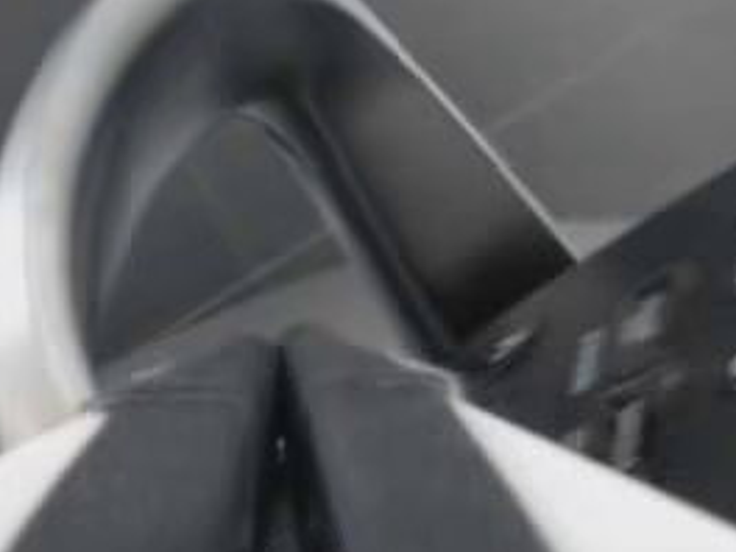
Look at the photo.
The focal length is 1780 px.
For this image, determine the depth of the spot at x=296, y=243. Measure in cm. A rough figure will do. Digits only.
36

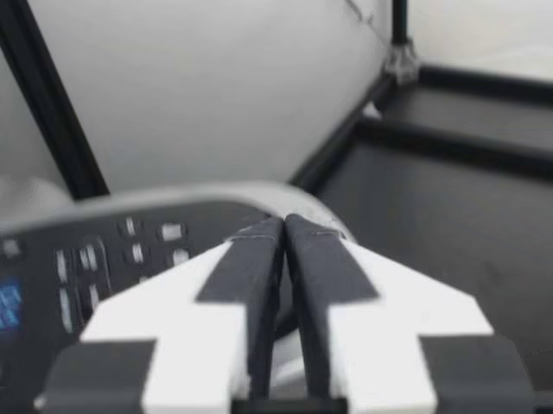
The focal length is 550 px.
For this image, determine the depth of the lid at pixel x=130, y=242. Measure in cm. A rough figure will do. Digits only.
19

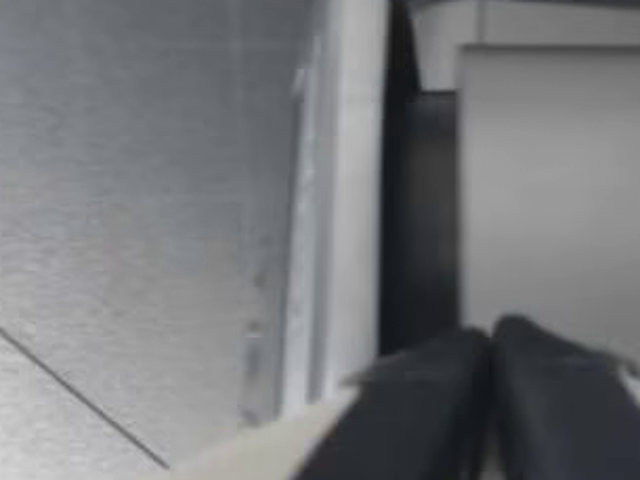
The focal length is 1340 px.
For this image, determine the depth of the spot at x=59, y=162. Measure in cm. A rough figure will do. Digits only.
42

